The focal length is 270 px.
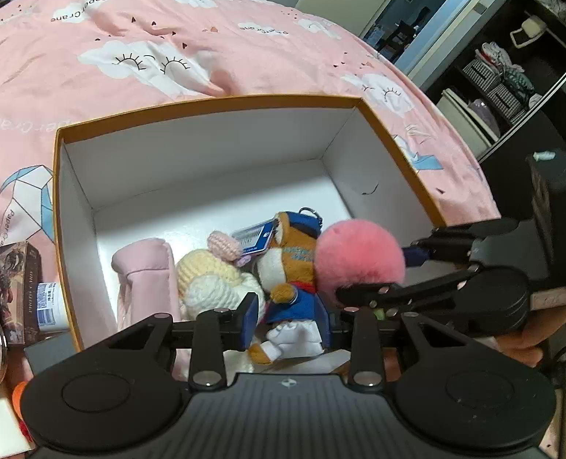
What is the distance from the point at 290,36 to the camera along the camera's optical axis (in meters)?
0.70

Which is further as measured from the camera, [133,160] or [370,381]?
[133,160]

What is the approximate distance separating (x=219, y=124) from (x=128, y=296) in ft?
0.53

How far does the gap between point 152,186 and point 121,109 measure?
0.14 metres

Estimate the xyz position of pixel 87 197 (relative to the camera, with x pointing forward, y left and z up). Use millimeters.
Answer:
(210, 185, 31)

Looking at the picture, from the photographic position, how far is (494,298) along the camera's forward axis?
11.2cm

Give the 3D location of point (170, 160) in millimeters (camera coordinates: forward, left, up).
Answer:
(238, 107, 65)

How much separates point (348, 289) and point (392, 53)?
16.243ft

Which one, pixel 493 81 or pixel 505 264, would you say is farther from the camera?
pixel 493 81

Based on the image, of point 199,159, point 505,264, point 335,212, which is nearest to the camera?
point 505,264

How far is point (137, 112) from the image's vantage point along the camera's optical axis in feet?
0.55

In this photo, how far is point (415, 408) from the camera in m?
0.05

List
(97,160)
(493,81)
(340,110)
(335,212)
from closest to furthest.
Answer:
(97,160)
(340,110)
(335,212)
(493,81)

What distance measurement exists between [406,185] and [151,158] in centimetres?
25.1

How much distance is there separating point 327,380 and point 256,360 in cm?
15.4

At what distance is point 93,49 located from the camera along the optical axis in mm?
291

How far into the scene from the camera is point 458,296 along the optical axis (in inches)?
5.09

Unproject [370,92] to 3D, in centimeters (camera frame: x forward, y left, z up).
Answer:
(56.7, -20.6, 32.7)

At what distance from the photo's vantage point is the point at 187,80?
0.37 m

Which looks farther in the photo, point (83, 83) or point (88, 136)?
point (83, 83)

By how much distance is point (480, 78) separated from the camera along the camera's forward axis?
1.44 meters

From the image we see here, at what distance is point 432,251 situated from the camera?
0.21 meters

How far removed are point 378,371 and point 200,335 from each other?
0.184ft
